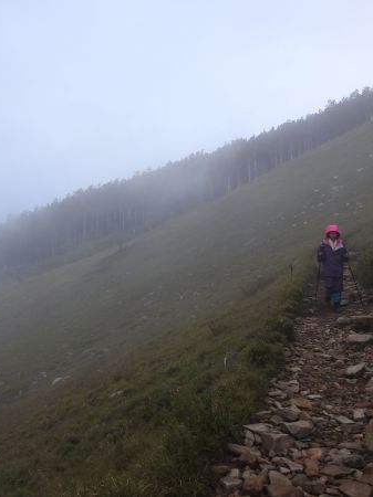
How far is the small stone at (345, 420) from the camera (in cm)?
649.6
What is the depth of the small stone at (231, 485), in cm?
506.2
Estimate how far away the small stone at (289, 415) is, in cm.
660.4
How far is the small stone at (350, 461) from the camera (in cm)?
527.7
